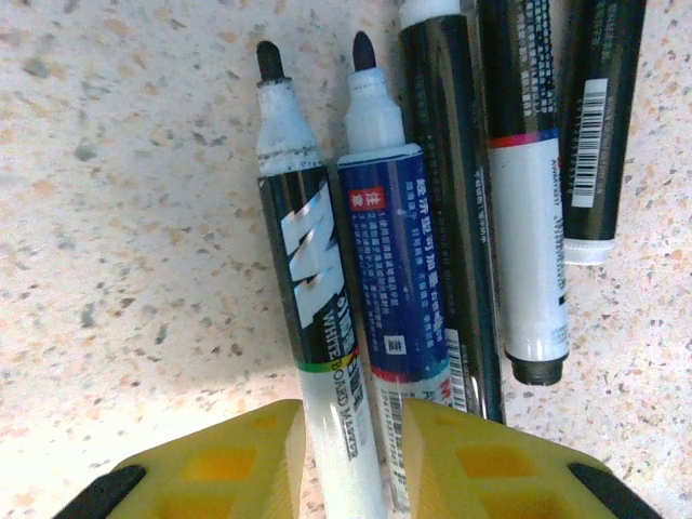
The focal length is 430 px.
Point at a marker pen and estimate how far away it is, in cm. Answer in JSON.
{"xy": [294, 188], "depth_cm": 8.3}
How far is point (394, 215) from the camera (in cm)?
8.8
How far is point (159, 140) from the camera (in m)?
0.091
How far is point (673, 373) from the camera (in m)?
0.141
